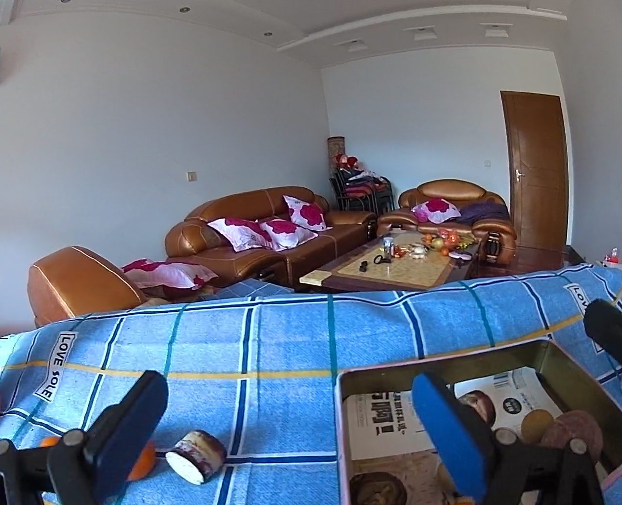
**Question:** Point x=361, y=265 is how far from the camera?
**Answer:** ~5.3 ft.

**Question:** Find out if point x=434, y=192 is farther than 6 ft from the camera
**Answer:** Yes.

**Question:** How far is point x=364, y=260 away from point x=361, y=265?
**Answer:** ~0.3 ft.

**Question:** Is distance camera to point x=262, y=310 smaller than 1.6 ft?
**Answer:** Yes.

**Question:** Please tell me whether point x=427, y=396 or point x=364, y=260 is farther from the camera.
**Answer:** Point x=364, y=260.

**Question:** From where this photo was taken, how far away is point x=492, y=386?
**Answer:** ~0.7 ft.

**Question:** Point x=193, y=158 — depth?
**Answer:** ~8.3 ft.

